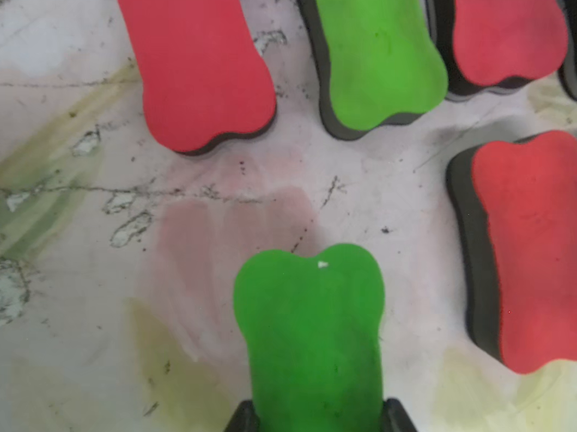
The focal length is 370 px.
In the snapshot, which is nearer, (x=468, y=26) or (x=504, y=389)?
(x=468, y=26)

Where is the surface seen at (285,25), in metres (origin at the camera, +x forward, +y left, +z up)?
(0.127, 0.000, 0.062)

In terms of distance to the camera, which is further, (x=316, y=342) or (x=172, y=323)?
(x=172, y=323)

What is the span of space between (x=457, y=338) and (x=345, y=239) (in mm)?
55

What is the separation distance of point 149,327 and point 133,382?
0.018m

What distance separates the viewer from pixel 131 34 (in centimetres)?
10.7

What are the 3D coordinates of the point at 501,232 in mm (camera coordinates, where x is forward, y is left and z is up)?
(111, -68, -5)

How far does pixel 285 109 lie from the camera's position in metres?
0.128

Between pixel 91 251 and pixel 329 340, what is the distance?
87 millimetres

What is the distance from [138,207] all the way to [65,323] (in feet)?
0.142

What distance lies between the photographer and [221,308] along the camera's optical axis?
12.9 cm

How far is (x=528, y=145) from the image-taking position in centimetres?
11.0

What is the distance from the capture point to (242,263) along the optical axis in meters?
0.129

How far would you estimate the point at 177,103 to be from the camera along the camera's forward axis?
4.23 inches

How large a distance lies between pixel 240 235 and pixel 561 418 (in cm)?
13.8

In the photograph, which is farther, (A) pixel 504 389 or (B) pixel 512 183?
(A) pixel 504 389

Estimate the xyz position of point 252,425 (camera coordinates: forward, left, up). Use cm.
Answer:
(8.5, 0.8, -4.5)

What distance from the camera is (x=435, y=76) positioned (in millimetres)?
108

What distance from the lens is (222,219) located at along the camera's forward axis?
0.129 m

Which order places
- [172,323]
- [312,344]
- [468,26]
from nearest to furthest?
1. [312,344]
2. [468,26]
3. [172,323]

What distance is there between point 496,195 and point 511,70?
38mm

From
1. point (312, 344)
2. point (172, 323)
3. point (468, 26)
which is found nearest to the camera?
point (312, 344)

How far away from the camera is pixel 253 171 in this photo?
12.8 cm
